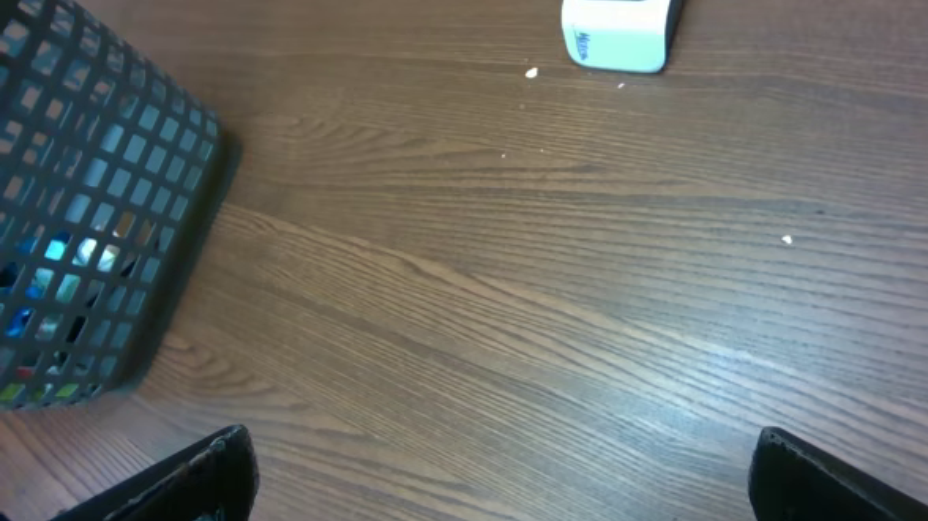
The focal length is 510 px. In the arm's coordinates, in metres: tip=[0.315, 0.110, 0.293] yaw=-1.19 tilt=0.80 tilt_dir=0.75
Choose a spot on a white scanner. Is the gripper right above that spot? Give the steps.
White scanner: pixel (619, 16)
Spot straight below the gripper: (647, 435)
Error right in the image: about 0.008 m (measured in the arm's xy plane; from this camera angle, the point appears left of the landing spot)
Error up in the image: about 0.318 m
Image right, in the arm's axes = (cos(yaw), sin(yaw)) = (cos(-1.19), sin(-1.19)) = (0.372, -0.928)
Image up, in the arm's axes = (-sin(yaw), cos(yaw)) = (0.928, 0.372)
Move = error right * image right + error up * image up = 0.008 * (0.372, -0.928) + 0.318 * (0.928, 0.372) = (0.298, 0.111) m
Target = tip + move = (0.315, 0.110) + (0.298, 0.111) = (0.613, 0.221) m
Distance to move = sqrt(0.298^2 + 0.111^2) = 0.318 m
Lined up (within 0.02 m)? 0.318 >= 0.02, so no
